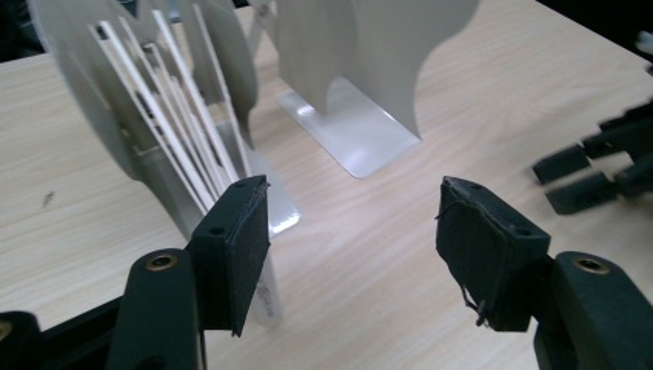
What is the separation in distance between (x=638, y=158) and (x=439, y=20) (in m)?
0.198

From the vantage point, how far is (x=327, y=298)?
0.786 ft

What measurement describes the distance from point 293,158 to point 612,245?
0.927ft

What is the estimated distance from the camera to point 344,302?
0.238 meters

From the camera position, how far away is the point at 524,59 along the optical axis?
430 mm

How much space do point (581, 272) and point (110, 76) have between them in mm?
285

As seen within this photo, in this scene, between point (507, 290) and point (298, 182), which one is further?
point (298, 182)

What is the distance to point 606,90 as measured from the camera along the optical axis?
402 millimetres

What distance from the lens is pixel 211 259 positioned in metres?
0.070

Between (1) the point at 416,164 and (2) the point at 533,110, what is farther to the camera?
(2) the point at 533,110

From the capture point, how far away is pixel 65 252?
0.248 meters

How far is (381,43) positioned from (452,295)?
0.751ft

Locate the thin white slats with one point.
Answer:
(180, 130)

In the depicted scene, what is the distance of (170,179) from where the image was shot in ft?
0.943

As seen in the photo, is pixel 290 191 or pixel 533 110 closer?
pixel 290 191

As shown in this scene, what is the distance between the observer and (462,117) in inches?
14.08

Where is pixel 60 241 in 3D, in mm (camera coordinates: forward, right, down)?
(252, -202, 43)

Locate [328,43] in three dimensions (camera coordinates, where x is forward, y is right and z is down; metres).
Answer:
(0.260, 0.002, -0.110)
